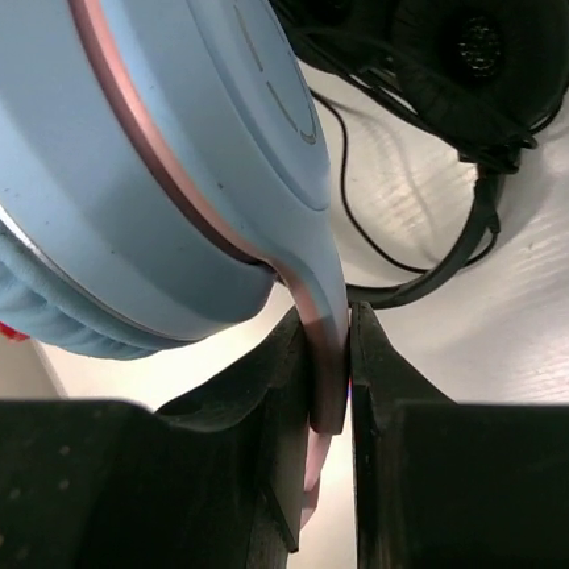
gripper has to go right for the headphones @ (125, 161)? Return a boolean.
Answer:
False
